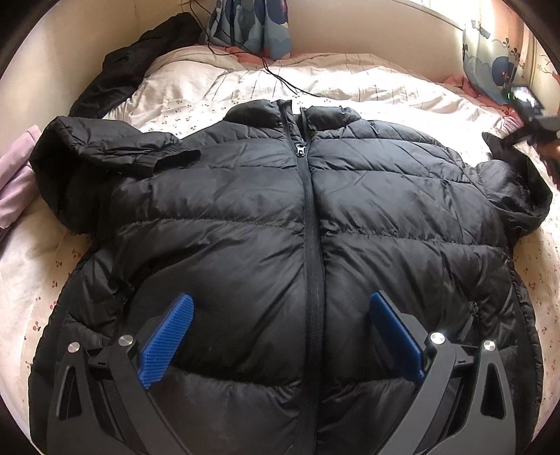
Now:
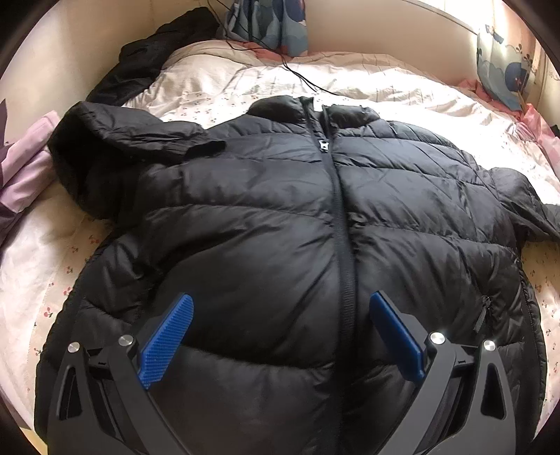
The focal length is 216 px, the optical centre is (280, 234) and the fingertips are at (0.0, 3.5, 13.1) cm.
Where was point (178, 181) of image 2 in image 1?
[147, 195]
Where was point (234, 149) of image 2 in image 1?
[208, 158]
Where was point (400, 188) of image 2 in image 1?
[378, 191]
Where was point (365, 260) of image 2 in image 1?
[335, 272]
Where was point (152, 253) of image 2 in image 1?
[124, 268]
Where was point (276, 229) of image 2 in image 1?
[239, 241]
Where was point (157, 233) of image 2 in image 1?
[128, 249]
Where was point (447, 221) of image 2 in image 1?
[429, 223]
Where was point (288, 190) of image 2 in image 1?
[255, 200]
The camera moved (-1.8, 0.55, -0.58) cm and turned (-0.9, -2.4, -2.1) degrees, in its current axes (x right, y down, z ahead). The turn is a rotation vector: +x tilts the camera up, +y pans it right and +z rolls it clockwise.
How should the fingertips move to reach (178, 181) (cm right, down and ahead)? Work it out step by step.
Same point in image 1: (147, 195)
Lens distortion: too large to triangulate
Depth ≈ 17.2 cm
Right of the camera ≈ -9.0 cm
Down from the camera ≈ -4.7 cm
From the fingertips = (right, down, depth) - fingertips = (-9.0, -4.7, 17.2) - (0.0, 3.5, 13.1) = (-9.0, -8.2, 4.1) cm
Between the fingers? no
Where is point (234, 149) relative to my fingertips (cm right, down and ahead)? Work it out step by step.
Same point in image 1: (208, 158)
Lens distortion: too large to triangulate
Depth ≈ 26.3 cm
Right of the camera ≈ -6.0 cm
Down from the camera ≈ -11.1 cm
From the fingertips = (right, down, depth) - fingertips = (-6.0, -11.1, 26.3) - (0.0, 3.5, 13.1) = (-6.0, -14.6, 13.2) cm
Between the fingers? no
